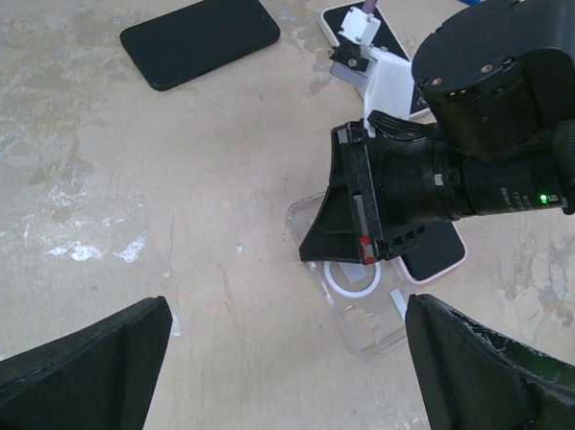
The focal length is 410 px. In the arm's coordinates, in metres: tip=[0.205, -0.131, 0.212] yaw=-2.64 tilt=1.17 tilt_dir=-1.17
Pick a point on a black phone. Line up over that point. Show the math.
Black phone: at (187, 42)
Spot straight below the gripper: (238, 342)
Gap right in the image ~ -0.068 m
Gap up in the image ~ 0.278 m
Image right, in the arm's axes = (cos(yaw), sin(yaw)) = (cos(-2.64), sin(-2.64)) = (-0.877, -0.481)
Image up, in the arm's axes = (-sin(yaw), cos(yaw)) = (0.481, -0.877)
Move = gap right * image right + gap up * image up = -0.068 * (-0.877, -0.481) + 0.278 * (0.481, -0.877) = (0.193, -0.211) m
Goal = tip + move = (0.205, -0.131) + (0.193, -0.211) = (0.398, -0.342) m
Length of the move = sqrt(0.193**2 + (-0.211)**2) = 0.286 m
Already lined up (within 0.02 m)? 0.286 >= 0.02, so no
